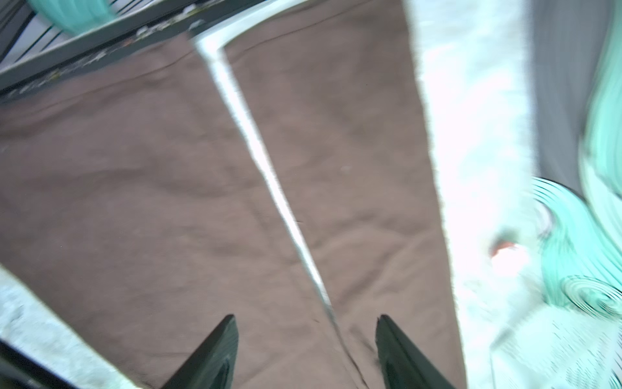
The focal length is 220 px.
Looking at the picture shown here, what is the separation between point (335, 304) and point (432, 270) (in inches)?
7.24

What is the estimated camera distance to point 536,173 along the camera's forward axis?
413 mm

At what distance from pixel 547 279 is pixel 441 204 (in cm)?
43.1

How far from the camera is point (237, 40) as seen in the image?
204mm

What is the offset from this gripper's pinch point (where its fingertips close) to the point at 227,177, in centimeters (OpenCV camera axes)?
(-8.2, -7.3, 13.4)

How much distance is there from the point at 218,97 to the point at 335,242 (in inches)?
8.19

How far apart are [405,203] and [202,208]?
269mm

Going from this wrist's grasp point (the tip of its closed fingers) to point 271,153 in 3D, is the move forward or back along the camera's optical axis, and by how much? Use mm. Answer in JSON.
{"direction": "forward", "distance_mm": 144}

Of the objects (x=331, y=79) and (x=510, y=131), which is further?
(x=510, y=131)

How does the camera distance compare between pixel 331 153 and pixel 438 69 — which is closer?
pixel 331 153

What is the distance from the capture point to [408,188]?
0.31 m

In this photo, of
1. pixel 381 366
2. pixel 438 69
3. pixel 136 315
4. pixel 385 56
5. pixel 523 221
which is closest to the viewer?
pixel 381 366

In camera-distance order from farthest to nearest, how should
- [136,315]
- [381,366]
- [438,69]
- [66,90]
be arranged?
[438,69] > [136,315] > [66,90] > [381,366]

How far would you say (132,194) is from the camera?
8.01 inches

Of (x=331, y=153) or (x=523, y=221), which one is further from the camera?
(x=523, y=221)

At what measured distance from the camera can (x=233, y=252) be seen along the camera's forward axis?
0.25 metres

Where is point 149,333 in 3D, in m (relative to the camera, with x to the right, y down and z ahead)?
(-0.170, 0.135, 0.237)

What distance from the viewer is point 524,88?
0.35 meters

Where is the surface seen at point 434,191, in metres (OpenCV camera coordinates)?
(0.194, -0.011, 0.332)

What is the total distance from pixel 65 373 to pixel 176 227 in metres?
0.17

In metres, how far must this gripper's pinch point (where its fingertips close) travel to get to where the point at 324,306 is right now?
0.23

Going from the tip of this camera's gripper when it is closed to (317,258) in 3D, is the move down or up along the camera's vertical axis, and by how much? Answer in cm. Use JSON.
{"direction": "down", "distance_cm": 2.2}

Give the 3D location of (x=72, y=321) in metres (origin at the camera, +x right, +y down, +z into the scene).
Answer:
(-0.227, 0.110, 0.210)

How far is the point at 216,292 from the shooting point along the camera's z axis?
0.827 ft

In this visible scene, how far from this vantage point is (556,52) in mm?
328

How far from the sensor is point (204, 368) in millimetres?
65

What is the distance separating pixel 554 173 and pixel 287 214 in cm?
50.9
